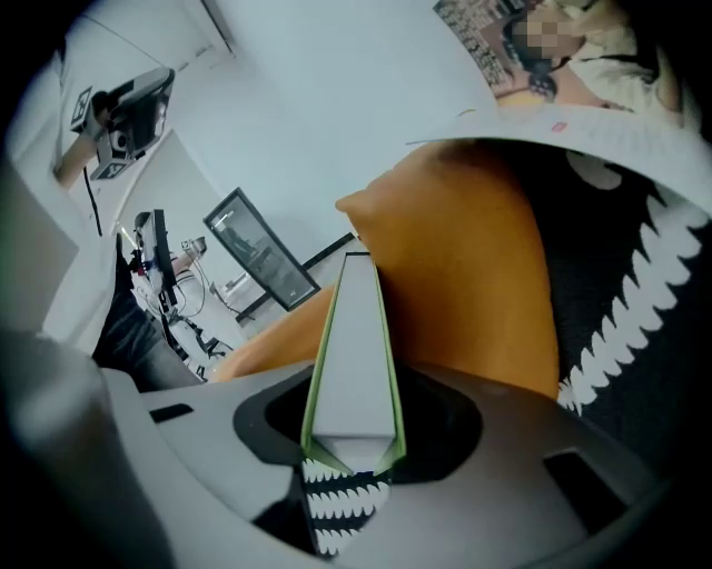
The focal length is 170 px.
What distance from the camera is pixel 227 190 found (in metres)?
1.373

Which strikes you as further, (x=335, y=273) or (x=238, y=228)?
(x=335, y=273)

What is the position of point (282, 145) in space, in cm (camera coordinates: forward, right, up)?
(128.1, -71.4, 131.1)

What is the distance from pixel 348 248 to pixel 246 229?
105.4cm

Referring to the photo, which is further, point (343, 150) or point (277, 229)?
point (277, 229)

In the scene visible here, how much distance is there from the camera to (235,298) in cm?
232.4

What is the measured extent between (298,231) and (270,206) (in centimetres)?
40.2

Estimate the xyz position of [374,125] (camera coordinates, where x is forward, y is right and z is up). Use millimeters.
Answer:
(955, 130, 1130)

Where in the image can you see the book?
(353, 356)

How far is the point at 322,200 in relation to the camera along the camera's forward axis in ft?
5.387

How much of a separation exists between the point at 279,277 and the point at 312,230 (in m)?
0.646

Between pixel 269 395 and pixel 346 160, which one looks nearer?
pixel 269 395

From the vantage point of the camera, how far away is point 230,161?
1.237m

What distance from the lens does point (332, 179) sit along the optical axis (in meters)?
1.535

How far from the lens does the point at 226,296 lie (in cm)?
227.6

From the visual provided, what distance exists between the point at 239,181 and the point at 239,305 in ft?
6.043

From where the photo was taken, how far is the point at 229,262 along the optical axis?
205.8 centimetres

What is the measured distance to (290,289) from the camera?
1.592 metres
